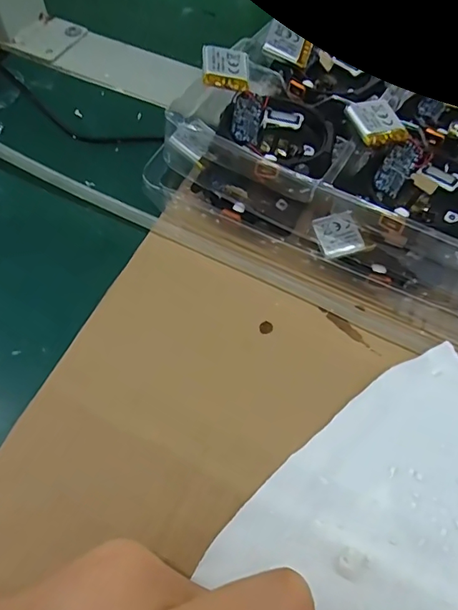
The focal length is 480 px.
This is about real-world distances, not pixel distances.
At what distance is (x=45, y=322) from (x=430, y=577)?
0.177 metres

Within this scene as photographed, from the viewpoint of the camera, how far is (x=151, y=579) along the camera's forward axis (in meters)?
0.111

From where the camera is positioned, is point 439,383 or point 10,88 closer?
point 439,383

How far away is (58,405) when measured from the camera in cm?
18.7

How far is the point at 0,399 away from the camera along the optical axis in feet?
0.631

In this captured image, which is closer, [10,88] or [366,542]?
[366,542]

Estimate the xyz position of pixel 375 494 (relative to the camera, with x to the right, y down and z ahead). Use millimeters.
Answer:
(52, 68, 170)

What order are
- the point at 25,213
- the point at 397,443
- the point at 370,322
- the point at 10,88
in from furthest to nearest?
the point at 10,88 → the point at 25,213 → the point at 370,322 → the point at 397,443

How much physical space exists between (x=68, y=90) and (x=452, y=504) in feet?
0.954

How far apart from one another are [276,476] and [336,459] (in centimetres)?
2.3

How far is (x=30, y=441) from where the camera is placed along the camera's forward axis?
0.595 ft

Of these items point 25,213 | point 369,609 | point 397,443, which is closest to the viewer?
point 369,609

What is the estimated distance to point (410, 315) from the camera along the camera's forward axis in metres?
0.210

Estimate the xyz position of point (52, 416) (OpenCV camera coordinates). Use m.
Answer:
(-0.068, 0.043, 0.184)

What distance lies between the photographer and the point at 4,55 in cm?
31.0

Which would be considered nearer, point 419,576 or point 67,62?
point 419,576

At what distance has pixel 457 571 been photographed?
0.520 ft

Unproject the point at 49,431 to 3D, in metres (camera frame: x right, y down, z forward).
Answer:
(-0.068, 0.048, 0.182)

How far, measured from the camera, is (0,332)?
0.208m

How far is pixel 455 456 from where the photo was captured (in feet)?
0.582

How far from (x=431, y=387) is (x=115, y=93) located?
0.242 meters

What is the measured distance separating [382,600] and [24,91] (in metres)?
0.314

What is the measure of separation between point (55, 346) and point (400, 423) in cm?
14.3
